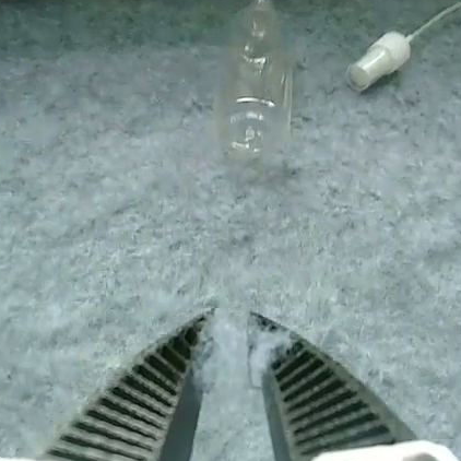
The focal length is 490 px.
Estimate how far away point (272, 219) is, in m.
0.257
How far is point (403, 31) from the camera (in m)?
0.349
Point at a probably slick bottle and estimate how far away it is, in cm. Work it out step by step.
Position in the image: (253, 96)
Edge pixels: (221, 78), (291, 78)
Size in the image = 291 - 221 = 70 px
Real size ≈ 4.4 cm
Depth = focal length * real size / size in the image = 490 * 4.4 / 70 = 30.8 cm
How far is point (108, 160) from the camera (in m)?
0.267
